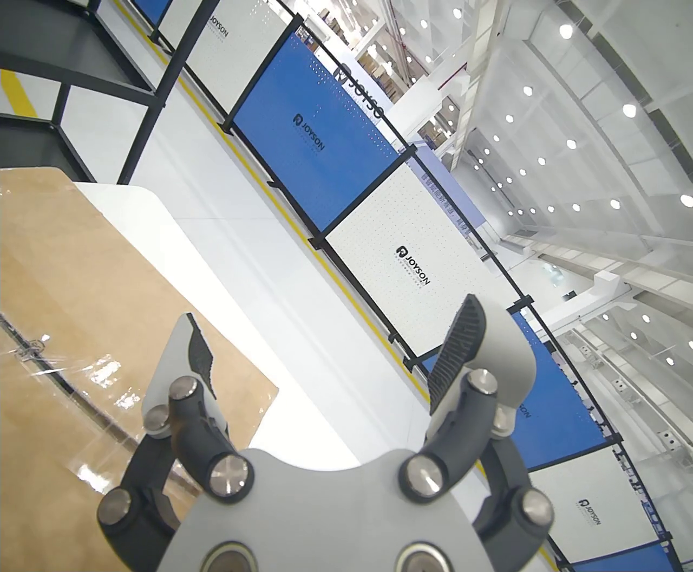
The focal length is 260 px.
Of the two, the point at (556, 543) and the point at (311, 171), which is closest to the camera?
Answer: The point at (311, 171).
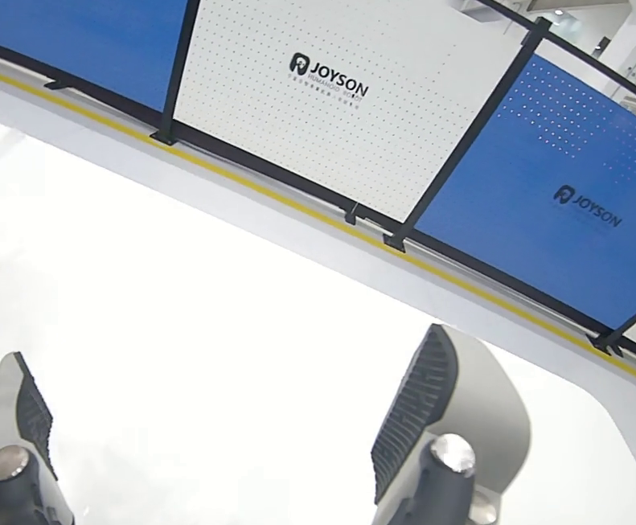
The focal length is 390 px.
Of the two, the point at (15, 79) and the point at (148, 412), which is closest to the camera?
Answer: The point at (148, 412).
